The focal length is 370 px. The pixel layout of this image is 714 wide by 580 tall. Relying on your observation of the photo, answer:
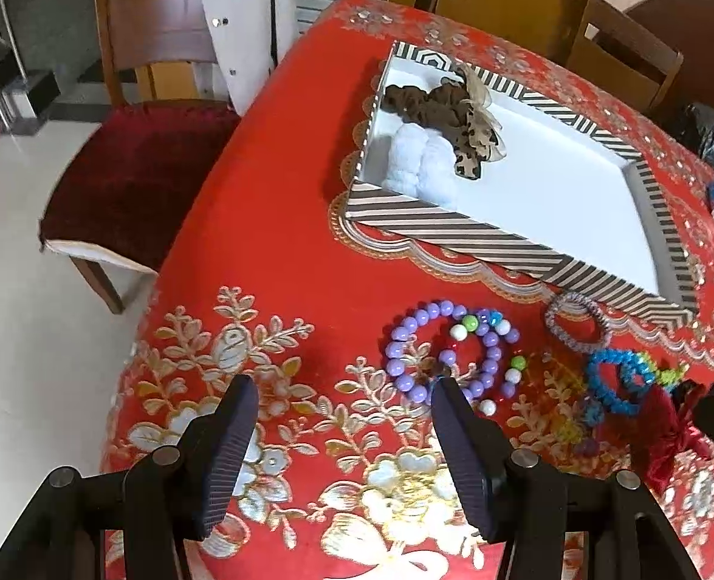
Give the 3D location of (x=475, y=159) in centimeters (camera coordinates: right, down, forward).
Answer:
(9.5, -10.5, 27.8)

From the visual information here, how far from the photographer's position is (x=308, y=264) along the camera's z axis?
0.222 metres

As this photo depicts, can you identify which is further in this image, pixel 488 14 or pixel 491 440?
pixel 488 14

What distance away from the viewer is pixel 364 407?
0.618ft

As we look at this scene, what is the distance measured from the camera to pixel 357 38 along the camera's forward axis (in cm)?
38.1

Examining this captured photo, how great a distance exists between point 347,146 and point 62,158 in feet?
5.050

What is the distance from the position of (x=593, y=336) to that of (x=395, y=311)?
16.1cm

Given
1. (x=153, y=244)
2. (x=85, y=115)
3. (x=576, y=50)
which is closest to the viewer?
(x=153, y=244)

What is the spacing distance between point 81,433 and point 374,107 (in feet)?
3.307

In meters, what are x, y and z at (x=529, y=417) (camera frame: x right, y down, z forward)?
(0.106, 0.077, 0.203)

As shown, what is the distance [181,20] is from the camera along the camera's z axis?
588 millimetres

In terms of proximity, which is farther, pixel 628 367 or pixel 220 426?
pixel 628 367

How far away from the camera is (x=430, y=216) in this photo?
22.0cm

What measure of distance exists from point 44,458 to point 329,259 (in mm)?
1040

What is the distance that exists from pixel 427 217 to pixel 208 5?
29.06 inches

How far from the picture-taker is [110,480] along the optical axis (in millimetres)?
67

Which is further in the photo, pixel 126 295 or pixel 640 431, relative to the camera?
pixel 126 295

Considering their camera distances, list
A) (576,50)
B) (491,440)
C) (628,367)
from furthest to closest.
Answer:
1. (576,50)
2. (628,367)
3. (491,440)

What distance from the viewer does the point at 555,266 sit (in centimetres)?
23.0

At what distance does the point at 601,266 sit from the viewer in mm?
276

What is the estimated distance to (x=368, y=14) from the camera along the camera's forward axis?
0.433 m

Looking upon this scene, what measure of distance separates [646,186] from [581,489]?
0.426 metres

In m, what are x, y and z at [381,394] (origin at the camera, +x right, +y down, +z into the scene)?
(0.013, 0.055, 0.193)
